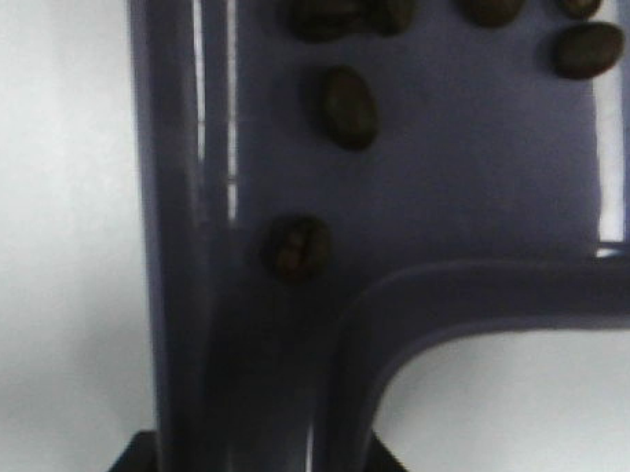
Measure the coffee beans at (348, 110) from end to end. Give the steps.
Real span ≈ 1.1 cm
Edge pixels: (348, 68), (348, 147)
Span in pixels = 147 - 68 = 79 px
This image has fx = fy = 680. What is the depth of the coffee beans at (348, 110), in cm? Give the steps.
Distance from the camera = focal length × real span / span in pixels = 680 × 1.1 / 79 = 9.5 cm
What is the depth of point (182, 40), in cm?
10.2
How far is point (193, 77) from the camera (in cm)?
10.3
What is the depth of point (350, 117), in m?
0.099
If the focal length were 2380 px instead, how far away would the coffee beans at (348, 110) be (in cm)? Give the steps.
Distance from the camera = focal length × real span / span in pixels = 2380 × 1.1 / 79 = 33.1 cm
